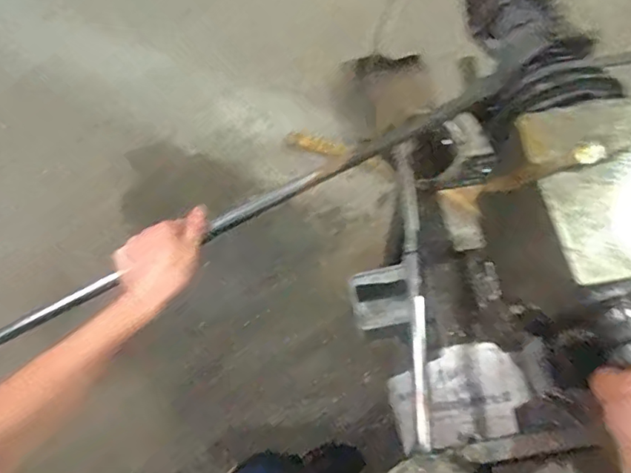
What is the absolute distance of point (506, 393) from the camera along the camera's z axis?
68.6cm

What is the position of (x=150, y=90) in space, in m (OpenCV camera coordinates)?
(-0.509, -0.454, 1.699)

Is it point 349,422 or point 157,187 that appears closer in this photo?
point 349,422

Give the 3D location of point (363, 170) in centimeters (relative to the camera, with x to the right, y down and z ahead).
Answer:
(14.2, -19.5, 160.6)

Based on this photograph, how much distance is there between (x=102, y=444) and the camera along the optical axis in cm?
136.1

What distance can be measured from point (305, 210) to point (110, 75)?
0.71m

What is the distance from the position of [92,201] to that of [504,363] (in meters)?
1.46

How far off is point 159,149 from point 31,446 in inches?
35.90

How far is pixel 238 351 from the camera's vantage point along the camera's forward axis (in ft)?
4.87

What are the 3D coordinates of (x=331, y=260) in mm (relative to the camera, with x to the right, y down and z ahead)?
(44, 68, 1551)

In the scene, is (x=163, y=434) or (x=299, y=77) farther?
(x=299, y=77)

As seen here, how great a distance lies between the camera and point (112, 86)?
1662 millimetres

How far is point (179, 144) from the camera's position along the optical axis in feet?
5.81

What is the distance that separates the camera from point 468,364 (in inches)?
28.48

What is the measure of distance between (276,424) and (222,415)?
0.14 metres

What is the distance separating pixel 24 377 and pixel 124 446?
39.14 inches

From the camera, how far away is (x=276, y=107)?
1744 millimetres

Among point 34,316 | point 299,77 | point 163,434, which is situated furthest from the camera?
point 299,77

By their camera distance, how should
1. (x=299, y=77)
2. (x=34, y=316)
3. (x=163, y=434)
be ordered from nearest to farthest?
(x=34, y=316)
(x=163, y=434)
(x=299, y=77)

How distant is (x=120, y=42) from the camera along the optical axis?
1.59 metres

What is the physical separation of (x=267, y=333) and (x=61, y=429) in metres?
0.56

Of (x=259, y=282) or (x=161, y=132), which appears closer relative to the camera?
(x=259, y=282)

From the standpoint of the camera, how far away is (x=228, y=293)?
1.55 m
